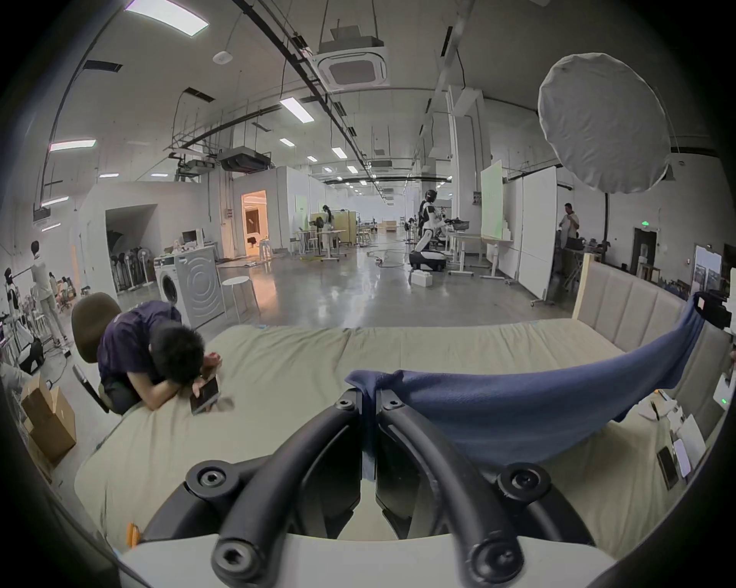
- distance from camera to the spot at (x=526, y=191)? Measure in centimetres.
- 249.7 centimetres
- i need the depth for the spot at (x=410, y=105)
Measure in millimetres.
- 4664 millimetres
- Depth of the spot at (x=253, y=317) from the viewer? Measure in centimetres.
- 226.6 centimetres
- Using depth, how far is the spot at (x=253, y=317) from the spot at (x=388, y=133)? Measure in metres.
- 7.084 metres
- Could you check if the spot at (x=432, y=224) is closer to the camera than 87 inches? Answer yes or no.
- No
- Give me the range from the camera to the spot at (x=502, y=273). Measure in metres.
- 3.653 metres
